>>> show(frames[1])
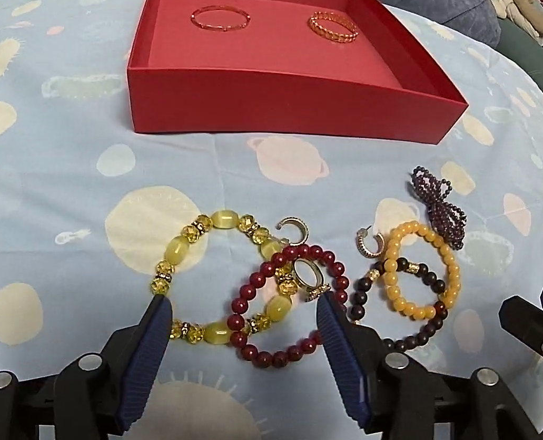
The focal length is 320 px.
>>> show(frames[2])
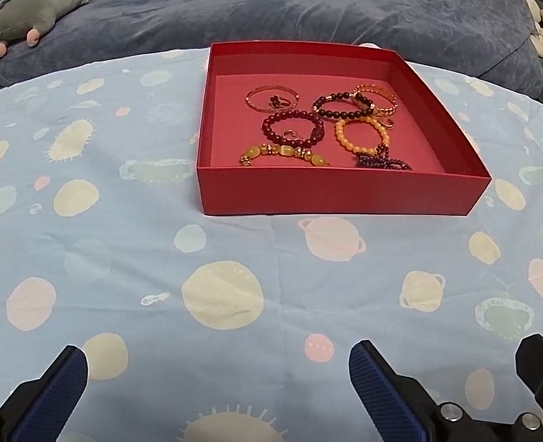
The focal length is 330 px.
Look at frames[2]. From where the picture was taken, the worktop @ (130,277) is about 213mm away.
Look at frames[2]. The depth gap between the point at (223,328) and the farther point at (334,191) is 40mm.
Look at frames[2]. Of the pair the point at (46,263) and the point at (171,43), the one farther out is the point at (171,43).
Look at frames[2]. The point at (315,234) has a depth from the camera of 244mm.
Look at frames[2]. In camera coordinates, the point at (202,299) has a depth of 207mm.
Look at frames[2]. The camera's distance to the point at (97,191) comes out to 261mm.
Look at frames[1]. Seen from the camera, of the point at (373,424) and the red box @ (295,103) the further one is the red box @ (295,103).
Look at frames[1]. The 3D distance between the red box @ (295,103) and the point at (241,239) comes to 88mm.
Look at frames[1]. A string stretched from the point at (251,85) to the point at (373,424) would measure 166mm.
